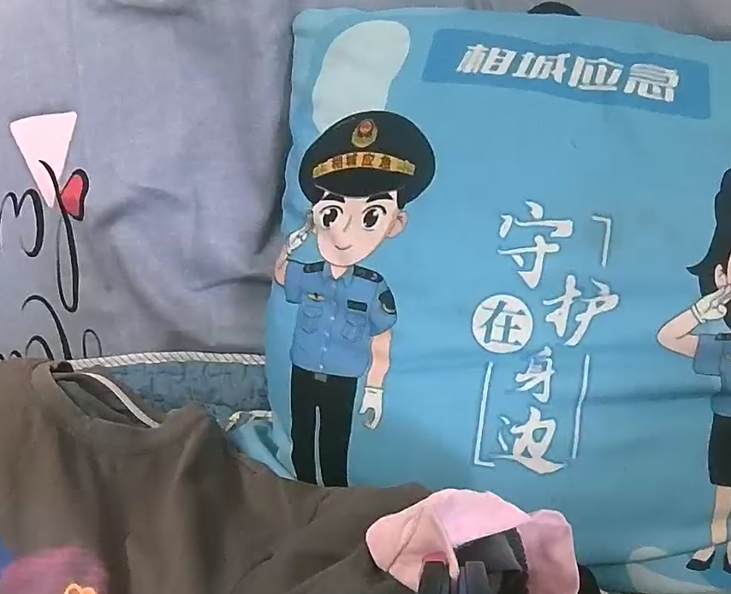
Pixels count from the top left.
* **the blue cartoon pillow near (x=568, y=278) depth (centimetres):** 35.2
* **point (x=92, y=240) observed depth (centimetres):** 60.0
* **line length the blue cartoon pillow near (x=568, y=278) to point (x=552, y=234) (centimetres):** 2.8
* **direct distance point (x=273, y=326)–point (x=40, y=288) (centimetres):** 34.9
* **point (x=371, y=422) distance from point (x=146, y=257) (centimetres):** 31.5
